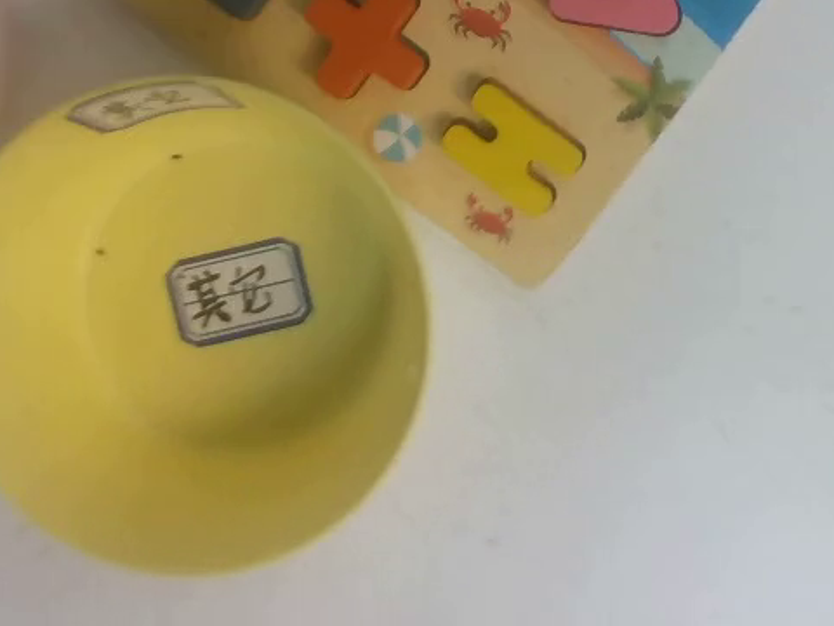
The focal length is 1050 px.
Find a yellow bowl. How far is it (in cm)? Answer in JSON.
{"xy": [205, 312], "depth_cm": 30.2}
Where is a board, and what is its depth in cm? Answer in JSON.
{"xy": [503, 79], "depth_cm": 29.6}
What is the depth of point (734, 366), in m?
0.30
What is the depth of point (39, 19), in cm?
30.9
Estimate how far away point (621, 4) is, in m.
0.29
